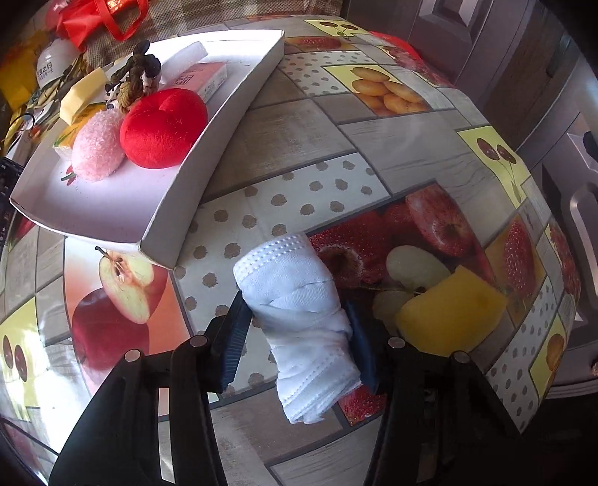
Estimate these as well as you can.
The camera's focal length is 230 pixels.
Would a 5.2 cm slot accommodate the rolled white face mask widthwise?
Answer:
Yes
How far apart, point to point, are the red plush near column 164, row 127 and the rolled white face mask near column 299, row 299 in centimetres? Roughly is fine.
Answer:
About 13 cm
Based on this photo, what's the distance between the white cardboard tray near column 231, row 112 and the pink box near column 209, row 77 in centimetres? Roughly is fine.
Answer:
About 7 cm
